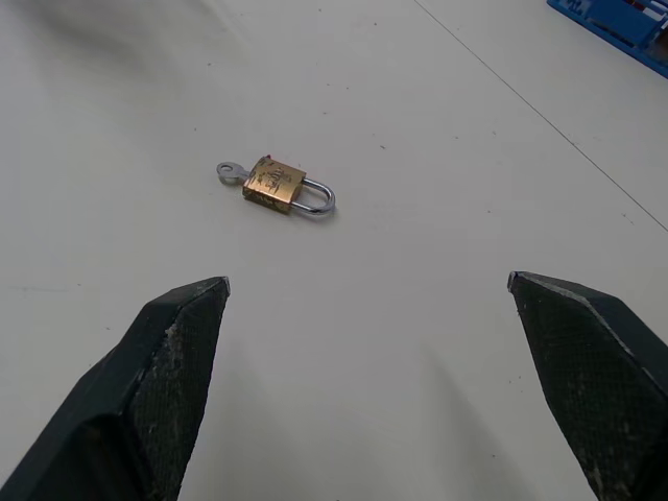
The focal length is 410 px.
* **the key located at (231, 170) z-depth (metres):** 0.197
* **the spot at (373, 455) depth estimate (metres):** 0.136
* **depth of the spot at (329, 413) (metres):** 0.137
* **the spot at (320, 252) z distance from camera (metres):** 0.184
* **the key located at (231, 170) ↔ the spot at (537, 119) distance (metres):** 0.245
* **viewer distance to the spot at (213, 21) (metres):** 0.271
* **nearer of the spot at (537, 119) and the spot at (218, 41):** spot at (218, 41)
